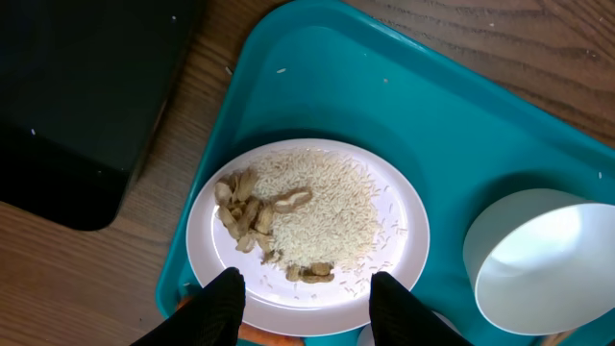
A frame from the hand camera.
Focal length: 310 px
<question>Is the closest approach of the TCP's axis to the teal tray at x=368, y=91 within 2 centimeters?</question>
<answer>No.</answer>
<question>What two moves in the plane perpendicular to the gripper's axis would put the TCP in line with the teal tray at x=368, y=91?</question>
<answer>4.1 centimeters to the right; 2.9 centimeters up.</answer>
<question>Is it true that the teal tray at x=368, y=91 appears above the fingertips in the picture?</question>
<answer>Yes.</answer>
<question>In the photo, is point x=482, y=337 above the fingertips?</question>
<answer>No.</answer>
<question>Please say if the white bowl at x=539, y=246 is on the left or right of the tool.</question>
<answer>Right.</answer>
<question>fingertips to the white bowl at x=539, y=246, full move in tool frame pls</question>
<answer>19.7 centimeters to the right; 9.9 centimeters down; 13.8 centimeters forward.</answer>
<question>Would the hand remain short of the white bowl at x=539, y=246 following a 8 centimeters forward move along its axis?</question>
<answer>Yes.</answer>
